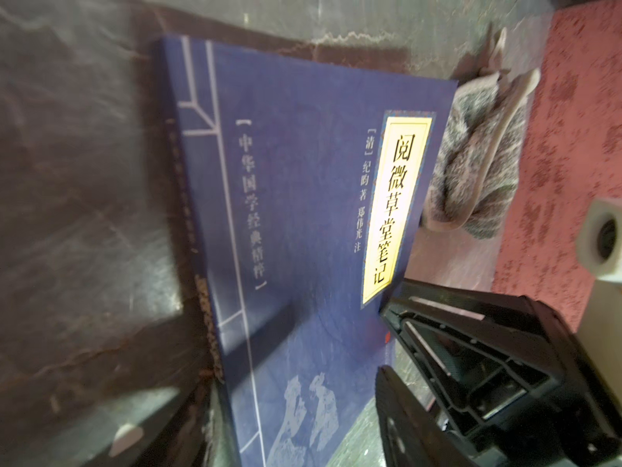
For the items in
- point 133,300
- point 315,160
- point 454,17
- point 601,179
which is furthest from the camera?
point 601,179

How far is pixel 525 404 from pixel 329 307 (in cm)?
11.0

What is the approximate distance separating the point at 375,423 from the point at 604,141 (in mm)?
556

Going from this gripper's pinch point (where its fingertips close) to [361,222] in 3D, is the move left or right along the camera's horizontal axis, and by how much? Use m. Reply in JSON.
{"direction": "right", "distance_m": 0.027}

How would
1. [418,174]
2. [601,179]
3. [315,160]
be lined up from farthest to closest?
[601,179], [418,174], [315,160]

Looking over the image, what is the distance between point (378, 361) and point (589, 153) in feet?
1.79

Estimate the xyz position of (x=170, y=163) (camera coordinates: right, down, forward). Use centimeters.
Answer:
(-3.8, -1.8, 6.9)

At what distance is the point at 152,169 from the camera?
6.7 cm

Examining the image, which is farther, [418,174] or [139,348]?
[418,174]

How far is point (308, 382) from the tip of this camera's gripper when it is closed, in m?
0.03

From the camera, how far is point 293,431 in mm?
122

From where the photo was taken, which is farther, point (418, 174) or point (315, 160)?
point (418, 174)

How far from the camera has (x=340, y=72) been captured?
0.09m

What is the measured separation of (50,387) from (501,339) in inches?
7.07

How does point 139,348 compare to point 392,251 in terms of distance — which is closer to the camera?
point 139,348

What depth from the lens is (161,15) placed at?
2.42 inches

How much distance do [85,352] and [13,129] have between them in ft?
0.16

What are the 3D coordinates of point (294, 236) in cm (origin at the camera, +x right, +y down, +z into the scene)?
(-0.6, 0.1, 9.4)

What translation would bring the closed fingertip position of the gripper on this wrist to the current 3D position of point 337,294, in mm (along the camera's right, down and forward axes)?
(16, -23, 28)

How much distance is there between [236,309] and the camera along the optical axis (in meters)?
0.08

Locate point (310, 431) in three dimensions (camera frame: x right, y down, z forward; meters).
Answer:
(-0.001, 0.094, 0.133)

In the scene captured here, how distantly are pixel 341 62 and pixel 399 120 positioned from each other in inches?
1.36

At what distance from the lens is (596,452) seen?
116mm

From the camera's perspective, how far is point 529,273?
0.55 metres

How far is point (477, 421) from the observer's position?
0.477 ft

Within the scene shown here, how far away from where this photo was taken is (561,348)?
14.6 cm

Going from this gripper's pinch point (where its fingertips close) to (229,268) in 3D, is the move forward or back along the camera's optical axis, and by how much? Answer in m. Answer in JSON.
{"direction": "back", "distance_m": 0.019}
